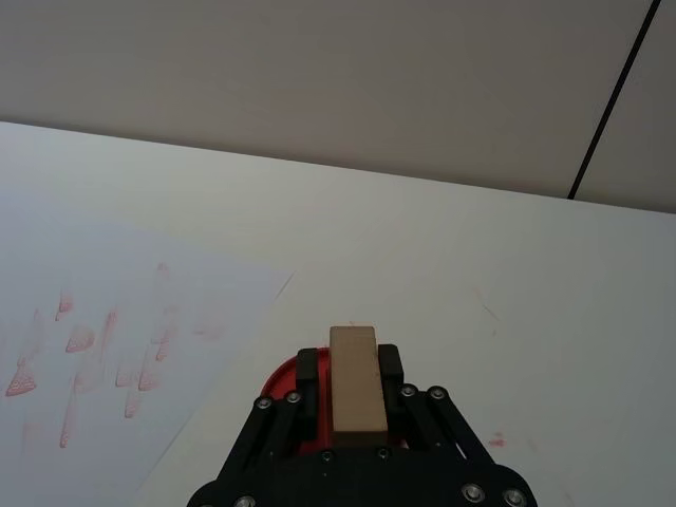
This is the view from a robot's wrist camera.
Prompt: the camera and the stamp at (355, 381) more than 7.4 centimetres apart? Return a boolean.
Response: true

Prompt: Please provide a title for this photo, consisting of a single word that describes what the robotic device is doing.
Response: Gripping

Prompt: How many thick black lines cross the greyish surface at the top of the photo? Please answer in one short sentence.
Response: There is one thick black line.

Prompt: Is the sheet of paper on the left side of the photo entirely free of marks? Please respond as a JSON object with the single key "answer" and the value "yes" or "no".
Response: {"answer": "no"}

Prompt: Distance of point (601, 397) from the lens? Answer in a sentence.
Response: The camera is 21.0 centimetres from point (601, 397).

